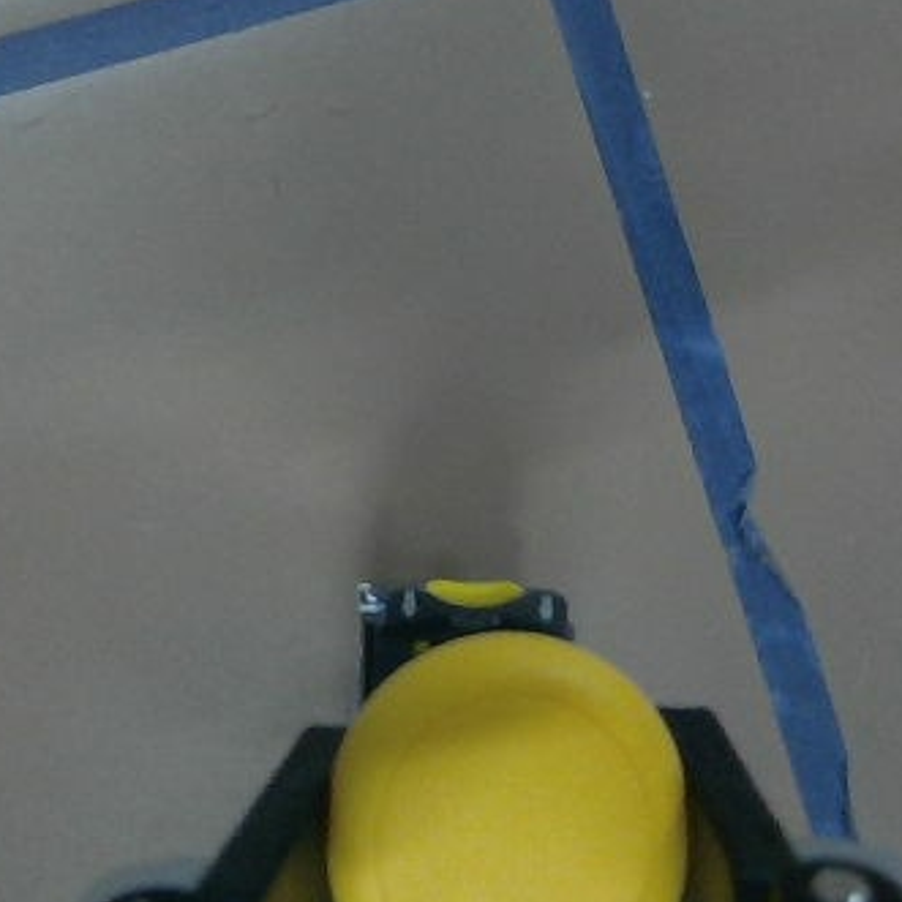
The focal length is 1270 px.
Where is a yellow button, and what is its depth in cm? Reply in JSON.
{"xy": [510, 837], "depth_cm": 13.6}
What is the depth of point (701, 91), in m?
0.226
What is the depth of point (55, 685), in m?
0.217
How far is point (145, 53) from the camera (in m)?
0.224
